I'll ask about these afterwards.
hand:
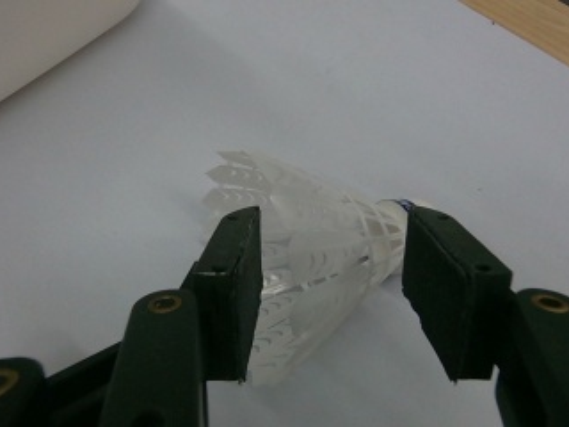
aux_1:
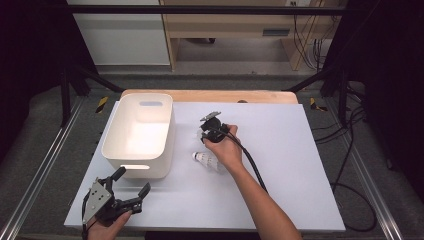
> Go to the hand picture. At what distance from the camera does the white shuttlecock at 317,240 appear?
4.5in
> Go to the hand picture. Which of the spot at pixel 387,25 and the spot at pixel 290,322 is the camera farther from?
The spot at pixel 387,25
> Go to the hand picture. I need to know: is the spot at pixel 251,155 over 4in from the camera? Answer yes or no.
Yes
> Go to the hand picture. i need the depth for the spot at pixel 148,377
2.1in
